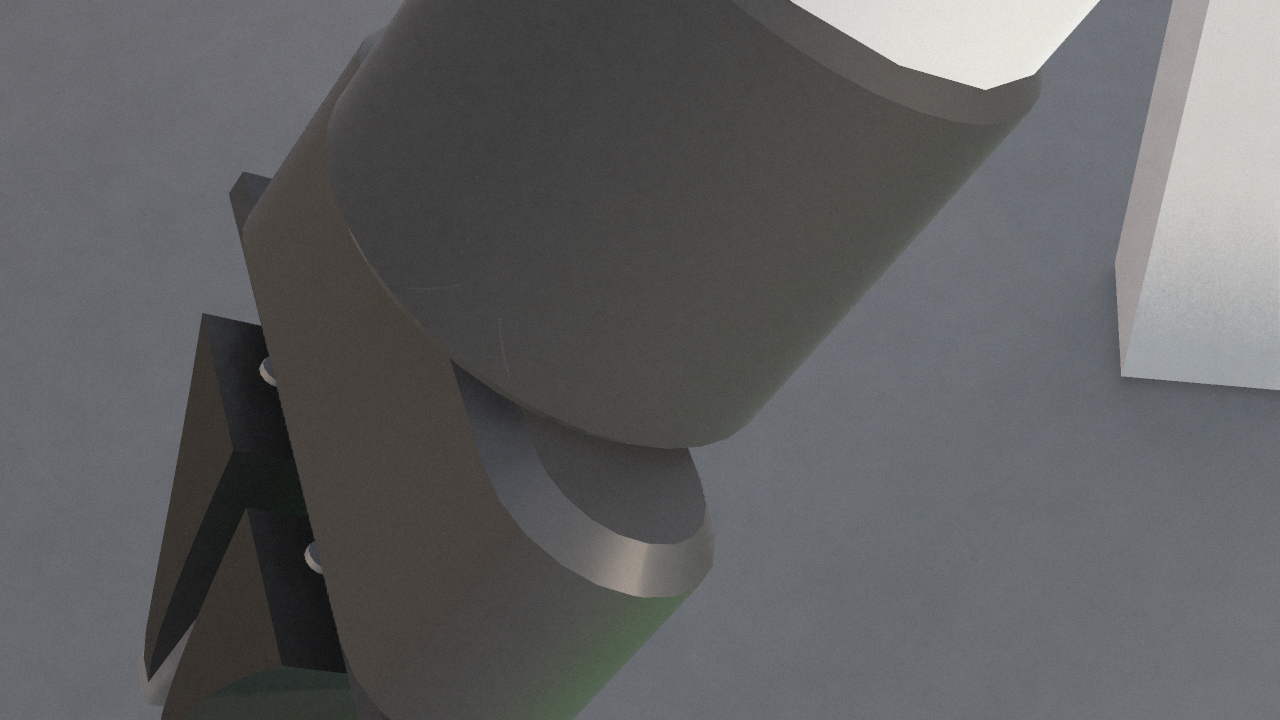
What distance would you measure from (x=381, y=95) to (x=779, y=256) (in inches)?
2.09

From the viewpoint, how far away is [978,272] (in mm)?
2171

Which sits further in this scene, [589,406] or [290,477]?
[290,477]

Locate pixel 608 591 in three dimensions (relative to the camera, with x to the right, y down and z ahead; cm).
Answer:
(-0.4, 2.8, 26.7)

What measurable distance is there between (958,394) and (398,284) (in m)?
1.815

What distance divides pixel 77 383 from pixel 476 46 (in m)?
1.861

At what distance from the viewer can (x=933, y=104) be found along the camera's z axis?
246 millimetres

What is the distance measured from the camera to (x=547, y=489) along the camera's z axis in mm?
266

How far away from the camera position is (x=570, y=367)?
0.265 m

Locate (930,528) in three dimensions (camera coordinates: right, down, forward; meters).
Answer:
(0.251, 0.146, 1.939)

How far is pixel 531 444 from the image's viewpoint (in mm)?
269

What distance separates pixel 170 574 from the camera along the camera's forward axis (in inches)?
13.35

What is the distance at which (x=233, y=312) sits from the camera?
2.117 metres

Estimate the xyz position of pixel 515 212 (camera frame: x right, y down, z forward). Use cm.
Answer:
(-1.4, -1.7, 25.6)

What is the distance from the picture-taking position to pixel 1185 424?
203.1 centimetres

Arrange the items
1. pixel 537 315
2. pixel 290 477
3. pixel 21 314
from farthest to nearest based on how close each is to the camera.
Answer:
1. pixel 21 314
2. pixel 290 477
3. pixel 537 315

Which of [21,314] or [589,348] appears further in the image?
[21,314]

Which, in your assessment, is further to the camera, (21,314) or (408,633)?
(21,314)

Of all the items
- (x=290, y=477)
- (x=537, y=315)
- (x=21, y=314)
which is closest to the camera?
(x=537, y=315)

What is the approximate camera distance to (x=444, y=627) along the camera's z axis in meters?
0.274

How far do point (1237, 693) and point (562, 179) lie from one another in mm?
1667

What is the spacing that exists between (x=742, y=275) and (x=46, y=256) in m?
2.001
